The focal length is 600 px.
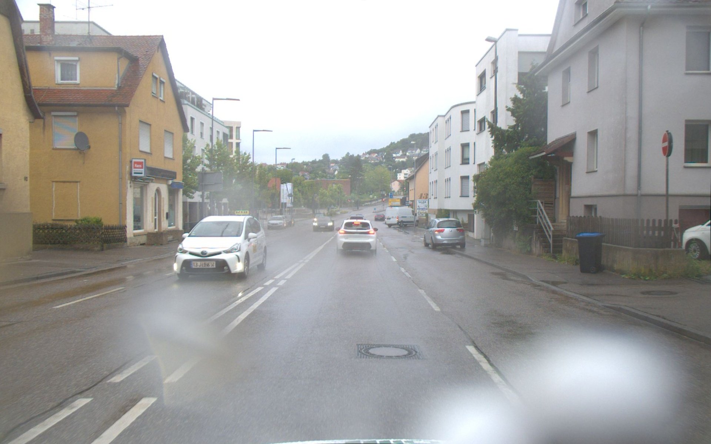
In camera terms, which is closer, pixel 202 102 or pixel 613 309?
pixel 613 309

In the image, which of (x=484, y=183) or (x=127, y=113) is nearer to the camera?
(x=484, y=183)

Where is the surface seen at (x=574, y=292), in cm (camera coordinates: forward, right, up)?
(1298, 463, -153)

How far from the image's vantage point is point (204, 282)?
47.0 feet

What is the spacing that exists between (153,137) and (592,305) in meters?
26.4

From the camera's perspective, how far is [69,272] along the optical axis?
17157mm

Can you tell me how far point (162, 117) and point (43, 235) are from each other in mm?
10076

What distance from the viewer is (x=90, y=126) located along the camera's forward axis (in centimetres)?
2815

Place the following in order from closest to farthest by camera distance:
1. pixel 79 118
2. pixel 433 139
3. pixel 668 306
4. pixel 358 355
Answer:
pixel 358 355, pixel 668 306, pixel 79 118, pixel 433 139

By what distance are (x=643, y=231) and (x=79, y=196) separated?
79.2 ft

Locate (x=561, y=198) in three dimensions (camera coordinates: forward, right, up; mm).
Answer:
(25541, 8566, 819)

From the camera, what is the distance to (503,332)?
8363 millimetres

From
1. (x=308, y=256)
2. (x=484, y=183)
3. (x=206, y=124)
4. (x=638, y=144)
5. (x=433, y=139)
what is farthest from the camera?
(x=206, y=124)

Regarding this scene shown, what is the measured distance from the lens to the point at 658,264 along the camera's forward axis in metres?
15.2

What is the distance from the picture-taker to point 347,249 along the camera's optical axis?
958 inches

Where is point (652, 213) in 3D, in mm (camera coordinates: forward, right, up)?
(19004, 9264, 151)

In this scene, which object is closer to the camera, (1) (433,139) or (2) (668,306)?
(2) (668,306)

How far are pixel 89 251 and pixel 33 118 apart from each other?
709cm

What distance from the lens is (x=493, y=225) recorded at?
95.5ft

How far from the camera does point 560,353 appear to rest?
699cm

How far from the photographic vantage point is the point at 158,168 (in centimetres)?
3245

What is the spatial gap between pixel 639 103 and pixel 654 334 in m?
12.6

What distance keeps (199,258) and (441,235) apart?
1760 centimetres
